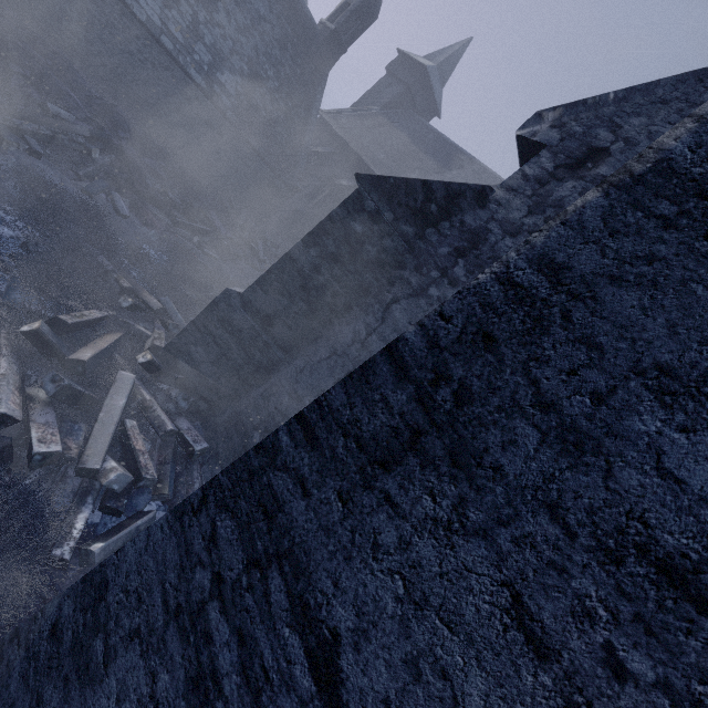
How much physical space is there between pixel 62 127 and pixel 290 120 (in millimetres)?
12708

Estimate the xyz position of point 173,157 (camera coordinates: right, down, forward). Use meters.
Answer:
(-7.07, -7.68, 13.84)

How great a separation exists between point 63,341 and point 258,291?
8.53ft

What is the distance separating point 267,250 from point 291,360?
13.1 m

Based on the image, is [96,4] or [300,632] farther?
[96,4]

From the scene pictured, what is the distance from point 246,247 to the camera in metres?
14.6

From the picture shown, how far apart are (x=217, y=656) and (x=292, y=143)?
826 inches

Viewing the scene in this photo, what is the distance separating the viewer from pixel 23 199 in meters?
6.19

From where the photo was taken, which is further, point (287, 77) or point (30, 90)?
point (287, 77)

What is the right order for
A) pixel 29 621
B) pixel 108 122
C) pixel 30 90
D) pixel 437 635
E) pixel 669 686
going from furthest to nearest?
pixel 108 122, pixel 30 90, pixel 29 621, pixel 437 635, pixel 669 686

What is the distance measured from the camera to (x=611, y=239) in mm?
1458

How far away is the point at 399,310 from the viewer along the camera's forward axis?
15.8 ft

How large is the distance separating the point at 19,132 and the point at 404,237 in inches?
323

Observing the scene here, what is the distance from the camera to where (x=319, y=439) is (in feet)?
5.96

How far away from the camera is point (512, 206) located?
4.50 metres

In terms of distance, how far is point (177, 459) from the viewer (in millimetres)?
5332

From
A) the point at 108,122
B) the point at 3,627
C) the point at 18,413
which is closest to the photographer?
the point at 3,627

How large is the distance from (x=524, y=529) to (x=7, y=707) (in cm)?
346

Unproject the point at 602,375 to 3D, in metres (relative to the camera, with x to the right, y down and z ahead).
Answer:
(0.93, 0.08, 1.32)

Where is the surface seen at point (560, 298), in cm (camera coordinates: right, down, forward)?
(86, -23, 148)

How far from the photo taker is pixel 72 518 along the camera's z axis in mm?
3740

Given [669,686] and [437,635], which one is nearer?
[669,686]

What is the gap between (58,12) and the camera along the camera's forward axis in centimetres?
1117
